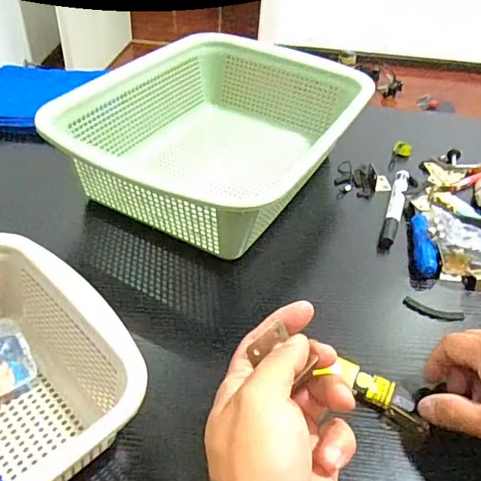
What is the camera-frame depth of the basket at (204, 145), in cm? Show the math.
Edge pixels: (44, 104), (282, 211)
Real span across the line of sight ≈ 30.3 cm
Apparent span = √((282 − 44)² + (211 − 104)²) = 261 px
Focal length ≈ 490 px
Distance from the camera = focal length × real span ÷ apparent span = 490 × 30.3 ÷ 261 = 56.9 cm
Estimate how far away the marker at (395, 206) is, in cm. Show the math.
Edge pixels: (404, 170), (383, 253)
Real span across the line of sight ≈ 9.9 cm
Apparent span = √((404 − 383)² + (253 − 170)²) = 86 px
Distance from the camera = focal length × real span ÷ apparent span = 490 × 9.9 ÷ 86 = 56.4 cm
